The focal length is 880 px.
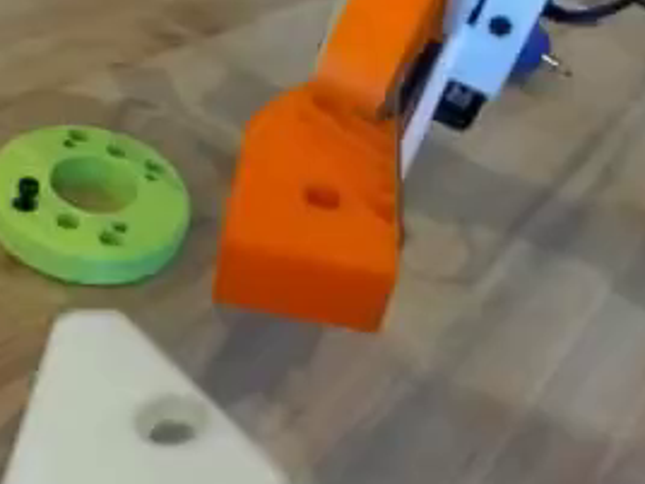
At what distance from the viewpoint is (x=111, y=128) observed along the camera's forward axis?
0.445 m

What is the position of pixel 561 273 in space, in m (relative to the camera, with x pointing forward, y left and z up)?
(0.489, -0.131, -0.017)

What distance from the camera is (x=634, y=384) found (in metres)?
0.439

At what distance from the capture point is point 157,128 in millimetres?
460

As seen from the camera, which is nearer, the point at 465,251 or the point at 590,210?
the point at 465,251

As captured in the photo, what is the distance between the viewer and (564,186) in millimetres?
562

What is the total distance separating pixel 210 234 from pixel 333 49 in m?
0.207

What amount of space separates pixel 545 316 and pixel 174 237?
197 mm

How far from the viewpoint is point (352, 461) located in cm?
34.4

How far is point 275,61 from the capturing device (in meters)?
0.555

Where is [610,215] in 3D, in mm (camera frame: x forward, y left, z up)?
(556, -179, 17)

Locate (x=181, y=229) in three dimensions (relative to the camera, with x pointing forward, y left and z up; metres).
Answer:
(0.382, 0.062, 0.005)

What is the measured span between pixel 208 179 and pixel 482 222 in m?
0.160

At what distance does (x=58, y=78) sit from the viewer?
46.2 cm

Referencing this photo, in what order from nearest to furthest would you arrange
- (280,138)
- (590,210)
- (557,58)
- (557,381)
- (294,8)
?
(280,138)
(557,381)
(590,210)
(294,8)
(557,58)

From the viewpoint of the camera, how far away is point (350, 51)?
217 mm

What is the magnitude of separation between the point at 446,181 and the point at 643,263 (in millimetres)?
125

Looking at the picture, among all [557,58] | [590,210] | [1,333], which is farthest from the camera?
[557,58]

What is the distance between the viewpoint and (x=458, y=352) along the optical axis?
411 mm

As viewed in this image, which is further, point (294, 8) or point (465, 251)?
point (294, 8)

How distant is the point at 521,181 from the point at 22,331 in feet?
1.080

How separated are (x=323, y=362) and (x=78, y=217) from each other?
0.394 feet

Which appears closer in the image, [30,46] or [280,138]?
[280,138]
